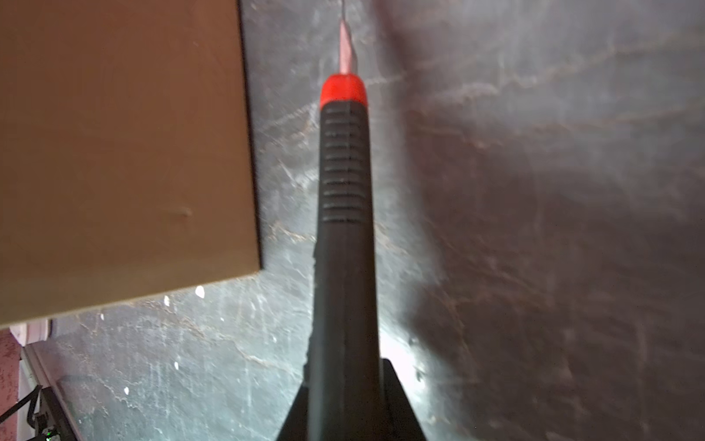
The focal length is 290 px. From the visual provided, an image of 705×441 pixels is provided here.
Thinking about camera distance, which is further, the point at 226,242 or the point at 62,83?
the point at 226,242

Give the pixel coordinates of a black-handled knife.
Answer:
(342, 160)

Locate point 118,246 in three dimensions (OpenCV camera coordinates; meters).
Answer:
(-0.084, 0.009, 0.103)

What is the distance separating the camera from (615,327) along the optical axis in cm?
8.0

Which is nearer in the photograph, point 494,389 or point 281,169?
point 494,389

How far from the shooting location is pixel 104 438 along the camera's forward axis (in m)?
0.297

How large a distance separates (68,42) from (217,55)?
0.205 feet

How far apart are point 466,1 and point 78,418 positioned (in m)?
0.524

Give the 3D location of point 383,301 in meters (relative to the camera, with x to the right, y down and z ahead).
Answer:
(0.012, 0.030, 0.118)

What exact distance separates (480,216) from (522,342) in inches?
1.49

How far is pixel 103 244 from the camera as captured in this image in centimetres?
9.9

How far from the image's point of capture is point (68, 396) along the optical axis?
14.49 inches

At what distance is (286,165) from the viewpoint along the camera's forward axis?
0.147 m

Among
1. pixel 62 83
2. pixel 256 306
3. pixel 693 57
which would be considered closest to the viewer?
pixel 693 57

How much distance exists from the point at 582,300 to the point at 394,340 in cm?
6.2

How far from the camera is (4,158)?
8.0 cm

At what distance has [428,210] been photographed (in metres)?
0.107

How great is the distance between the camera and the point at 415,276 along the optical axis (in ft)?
0.363
